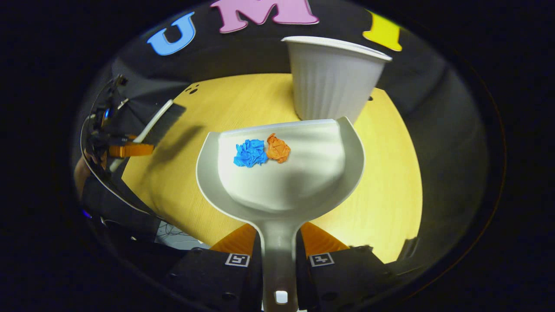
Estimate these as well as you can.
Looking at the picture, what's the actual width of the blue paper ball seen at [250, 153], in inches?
Approx. 1.6in.
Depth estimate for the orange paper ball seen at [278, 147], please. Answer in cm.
Approx. 17.4cm.
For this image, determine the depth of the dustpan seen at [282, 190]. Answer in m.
Approx. 0.155m.
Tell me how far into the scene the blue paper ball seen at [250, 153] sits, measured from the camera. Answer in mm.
Approx. 178mm.
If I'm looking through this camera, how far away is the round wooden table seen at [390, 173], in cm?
Approx. 18.5cm.
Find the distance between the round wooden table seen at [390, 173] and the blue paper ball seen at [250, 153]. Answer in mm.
Approx. 238mm.
